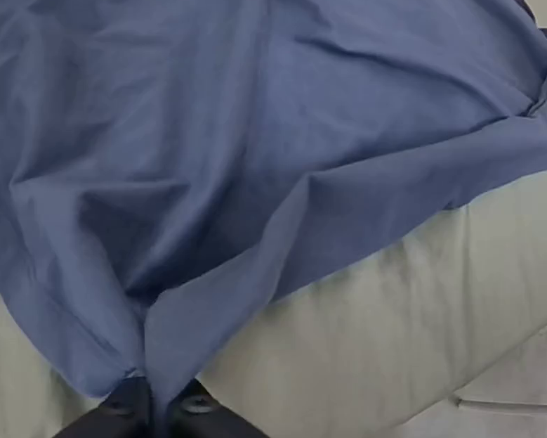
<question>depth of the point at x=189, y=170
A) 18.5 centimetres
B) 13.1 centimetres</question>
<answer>A</answer>
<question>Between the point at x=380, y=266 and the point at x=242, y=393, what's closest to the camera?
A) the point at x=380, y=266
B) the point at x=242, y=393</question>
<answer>B</answer>
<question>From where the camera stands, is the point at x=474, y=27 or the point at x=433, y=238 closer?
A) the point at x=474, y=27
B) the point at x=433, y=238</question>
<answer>B</answer>
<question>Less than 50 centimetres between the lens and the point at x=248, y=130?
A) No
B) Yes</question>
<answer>B</answer>
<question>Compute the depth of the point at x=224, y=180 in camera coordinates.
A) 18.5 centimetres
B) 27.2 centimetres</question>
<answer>A</answer>
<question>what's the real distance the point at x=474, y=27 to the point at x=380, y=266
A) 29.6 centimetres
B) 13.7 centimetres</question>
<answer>A</answer>
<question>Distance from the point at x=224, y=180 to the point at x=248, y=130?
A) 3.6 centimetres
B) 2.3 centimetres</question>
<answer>A</answer>
